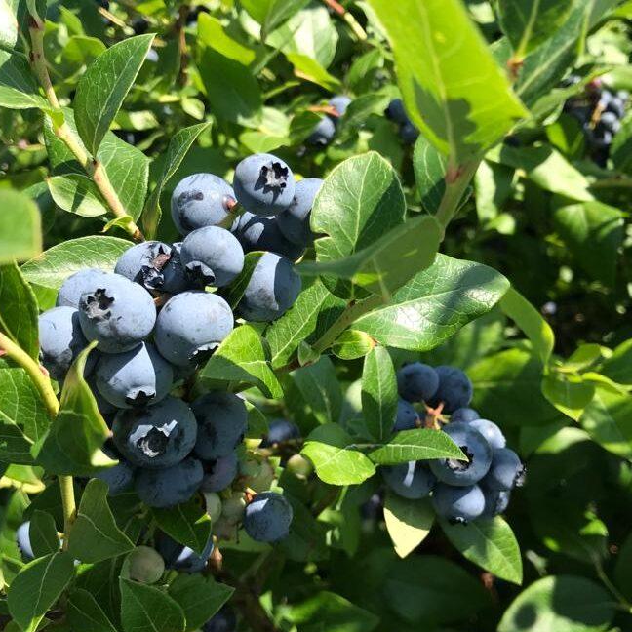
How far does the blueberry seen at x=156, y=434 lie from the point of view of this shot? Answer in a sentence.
The camera is separated from the blueberry seen at x=156, y=434 by 20.2 cm.
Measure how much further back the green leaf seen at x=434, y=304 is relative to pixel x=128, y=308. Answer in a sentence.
From the camera, the green leaf seen at x=434, y=304 is more distant than pixel x=128, y=308 by 3.1 cm.
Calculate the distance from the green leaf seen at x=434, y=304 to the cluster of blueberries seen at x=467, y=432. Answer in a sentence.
The cluster of blueberries seen at x=467, y=432 lies at a distance from the green leaf seen at x=434, y=304 of about 5.1 cm.
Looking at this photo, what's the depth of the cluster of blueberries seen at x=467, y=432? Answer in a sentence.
By my estimate, the cluster of blueberries seen at x=467, y=432 is 26.2 cm from the camera.
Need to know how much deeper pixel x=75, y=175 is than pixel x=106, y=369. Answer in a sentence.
With pixel x=106, y=369 set to zero depth, pixel x=75, y=175 sits at 3.7 cm.
